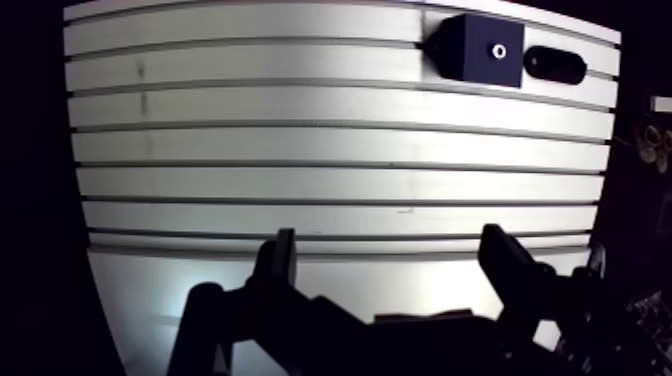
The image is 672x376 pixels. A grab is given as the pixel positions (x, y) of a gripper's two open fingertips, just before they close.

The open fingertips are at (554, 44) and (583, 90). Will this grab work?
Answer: No

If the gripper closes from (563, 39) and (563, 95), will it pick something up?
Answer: Yes

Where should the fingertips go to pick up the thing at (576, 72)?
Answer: [[558, 91], [564, 41]]

